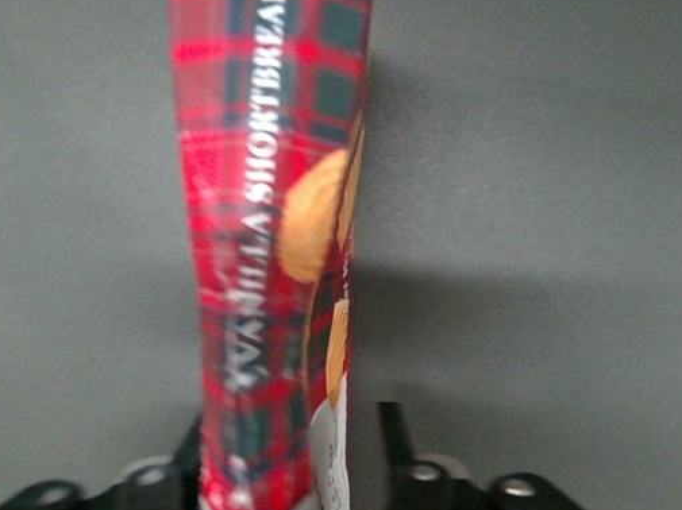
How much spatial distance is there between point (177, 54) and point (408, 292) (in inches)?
5.73

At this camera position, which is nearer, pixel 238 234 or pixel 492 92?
pixel 238 234

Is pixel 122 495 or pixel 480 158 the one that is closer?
pixel 122 495

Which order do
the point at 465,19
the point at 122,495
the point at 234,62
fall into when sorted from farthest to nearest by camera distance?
1. the point at 465,19
2. the point at 122,495
3. the point at 234,62

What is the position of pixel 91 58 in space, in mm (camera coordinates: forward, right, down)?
(203, -98, -77)

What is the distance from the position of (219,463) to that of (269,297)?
0.095 ft

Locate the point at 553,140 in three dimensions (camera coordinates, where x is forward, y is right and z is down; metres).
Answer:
(0.199, 0.081, -0.043)

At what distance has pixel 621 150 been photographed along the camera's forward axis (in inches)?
7.82

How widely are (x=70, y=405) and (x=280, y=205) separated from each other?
18.2 centimetres

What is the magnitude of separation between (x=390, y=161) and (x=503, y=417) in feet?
0.358

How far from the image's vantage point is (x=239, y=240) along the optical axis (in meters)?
0.072

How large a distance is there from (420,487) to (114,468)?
15.2cm

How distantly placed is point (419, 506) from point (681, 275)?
6.17 inches

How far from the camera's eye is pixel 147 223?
20.4 centimetres

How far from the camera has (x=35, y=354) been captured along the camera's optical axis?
208mm

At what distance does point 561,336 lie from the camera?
0.664 feet

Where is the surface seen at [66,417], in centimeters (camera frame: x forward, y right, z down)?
(20.9, -11.1, 6.6)

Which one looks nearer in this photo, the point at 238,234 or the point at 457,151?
the point at 238,234

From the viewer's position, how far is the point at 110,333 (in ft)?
0.678

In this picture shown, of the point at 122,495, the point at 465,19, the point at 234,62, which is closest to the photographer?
the point at 234,62

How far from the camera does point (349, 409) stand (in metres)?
0.205

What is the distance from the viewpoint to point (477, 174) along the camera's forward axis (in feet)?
0.659

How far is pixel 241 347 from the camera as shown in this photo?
7.6 centimetres
